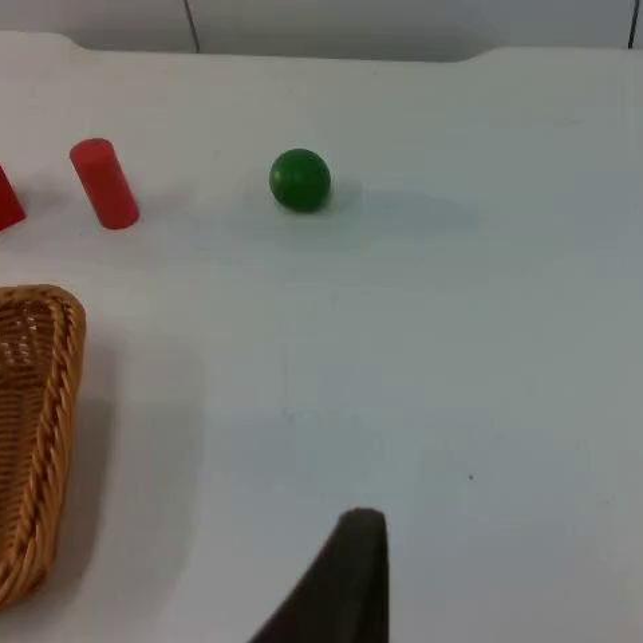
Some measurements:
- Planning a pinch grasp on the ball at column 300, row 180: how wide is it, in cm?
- Approximately 4.2 cm.
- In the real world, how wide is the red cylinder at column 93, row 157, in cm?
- 2.8 cm or so.
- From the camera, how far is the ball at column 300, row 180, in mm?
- I'd estimate 576 mm.
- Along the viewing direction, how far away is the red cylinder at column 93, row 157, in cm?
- It's 55.6 cm away.
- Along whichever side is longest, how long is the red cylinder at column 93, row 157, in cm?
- Maybe 6.4 cm.
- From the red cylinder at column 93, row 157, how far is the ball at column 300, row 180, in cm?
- Roughly 13.8 cm in a straight line.
